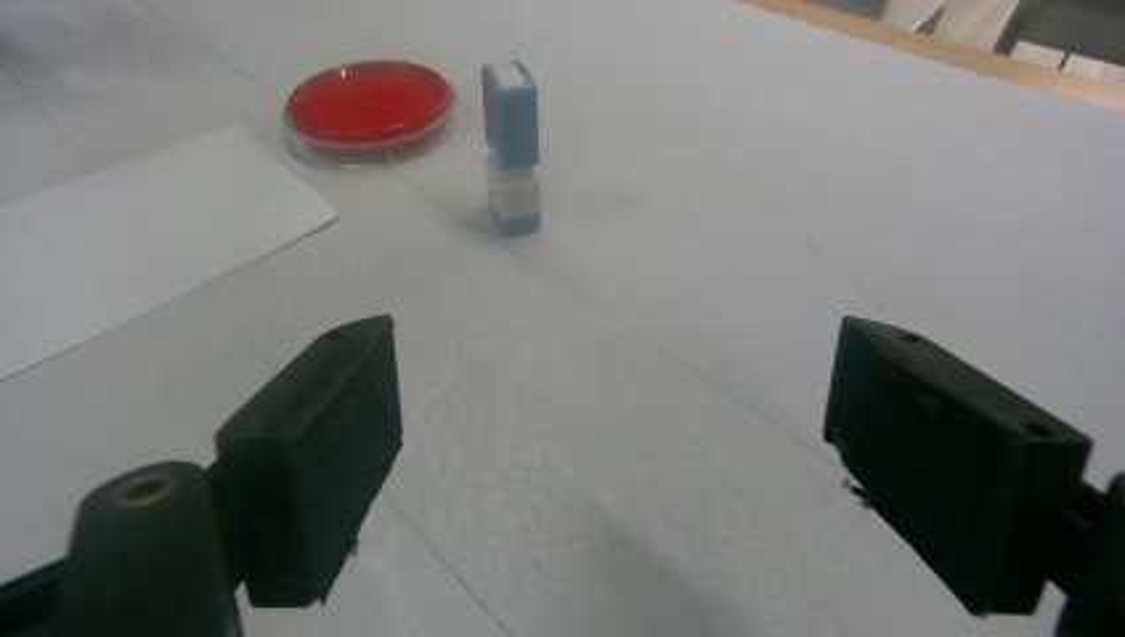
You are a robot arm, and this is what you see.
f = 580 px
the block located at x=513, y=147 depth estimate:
7.8in
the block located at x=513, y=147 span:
2.4in
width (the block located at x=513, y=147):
0.7in
